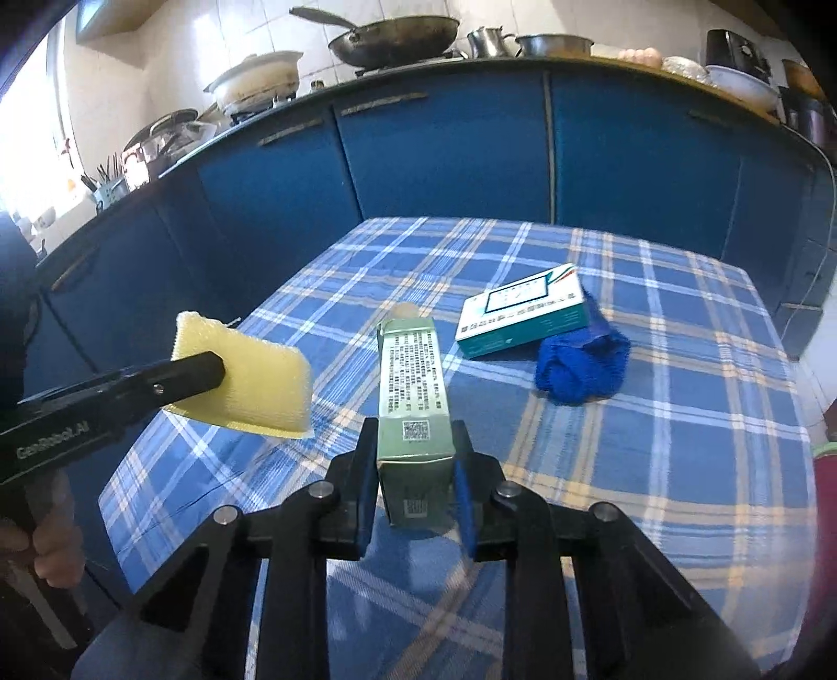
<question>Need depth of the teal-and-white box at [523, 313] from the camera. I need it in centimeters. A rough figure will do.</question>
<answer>19 cm</answer>
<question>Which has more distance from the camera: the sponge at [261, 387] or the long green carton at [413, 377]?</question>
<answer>the sponge</answer>
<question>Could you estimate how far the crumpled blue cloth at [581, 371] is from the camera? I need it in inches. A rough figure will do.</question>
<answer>7 in</answer>
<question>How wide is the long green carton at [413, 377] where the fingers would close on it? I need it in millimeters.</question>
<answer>25 mm</answer>
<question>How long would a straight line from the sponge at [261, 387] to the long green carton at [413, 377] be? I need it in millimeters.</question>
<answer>86 mm</answer>
